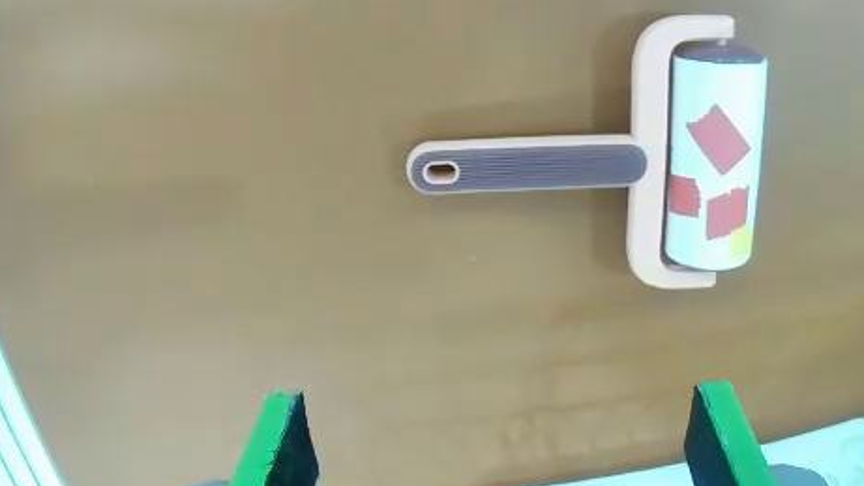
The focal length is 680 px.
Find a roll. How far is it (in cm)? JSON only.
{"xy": [718, 77], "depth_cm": 29.8}
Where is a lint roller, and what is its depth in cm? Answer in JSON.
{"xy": [688, 158], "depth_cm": 31.5}
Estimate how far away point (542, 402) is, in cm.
38.7
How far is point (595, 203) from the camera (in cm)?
34.9
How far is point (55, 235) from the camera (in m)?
0.323
